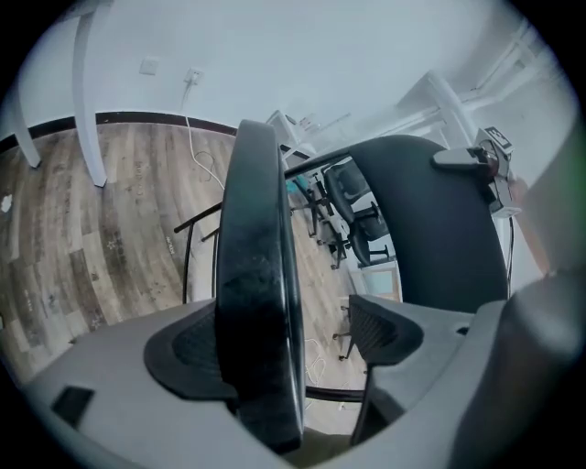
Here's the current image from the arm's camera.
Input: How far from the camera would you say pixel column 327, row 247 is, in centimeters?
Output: 177.6 centimeters.
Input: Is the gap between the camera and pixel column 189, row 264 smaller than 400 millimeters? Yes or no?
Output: No.
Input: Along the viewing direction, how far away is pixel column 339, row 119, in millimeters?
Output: 737 millimeters.
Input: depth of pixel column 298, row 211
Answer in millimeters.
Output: 1501 millimeters.
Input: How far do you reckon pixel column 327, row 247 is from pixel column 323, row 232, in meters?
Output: 0.212 meters.
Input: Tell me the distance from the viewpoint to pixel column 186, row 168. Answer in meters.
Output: 0.671 meters.
